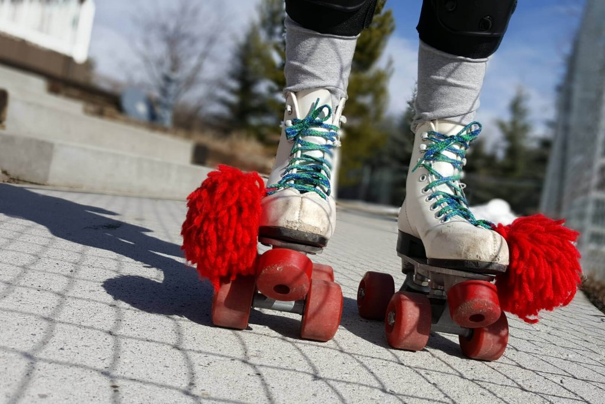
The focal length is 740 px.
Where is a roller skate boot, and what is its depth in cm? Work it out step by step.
Pixel: (295, 225)
Endpoints: (280, 309), (318, 89)
Size in pixels = √((318 - 280)² + (309 - 89)²) = 223 px
Physical size ≈ 26.7 cm
Distance = focal length × physical size / size in pixels = 740 × 26.7 / 223 = 88.6 cm
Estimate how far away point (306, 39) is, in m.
0.968
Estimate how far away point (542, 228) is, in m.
0.920
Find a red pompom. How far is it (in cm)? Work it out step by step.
Pixel: (223, 225)
Endpoints: (215, 287), (233, 168)
Size in pixels = √((233 - 215)² + (287 - 168)²) = 120 px
Physical size ≈ 13.9 cm
Distance = focal length × physical size / size in pixels = 740 × 13.9 / 120 = 85.7 cm
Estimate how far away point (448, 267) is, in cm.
90.5
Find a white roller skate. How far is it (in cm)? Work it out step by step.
Pixel: (440, 255)
Endpoints: (438, 121), (442, 332)
Size in pixels = √((442 - 438)² + (332 - 121)²) = 211 px
Physical size ≈ 26.9 cm
Distance = focal length × physical size / size in pixels = 740 × 26.9 / 211 = 94.3 cm
